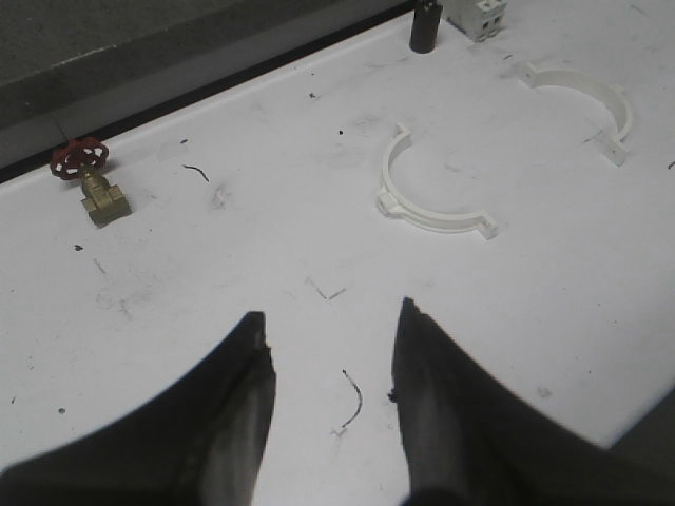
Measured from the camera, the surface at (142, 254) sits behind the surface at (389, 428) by 8.0 centimetres.
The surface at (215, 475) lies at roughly 7.4 centimetres from the camera.
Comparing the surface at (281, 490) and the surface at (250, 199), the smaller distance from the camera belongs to the surface at (281, 490).
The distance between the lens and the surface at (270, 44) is 57.4 centimetres.
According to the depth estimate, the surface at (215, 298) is 42.6 centimetres from the camera.
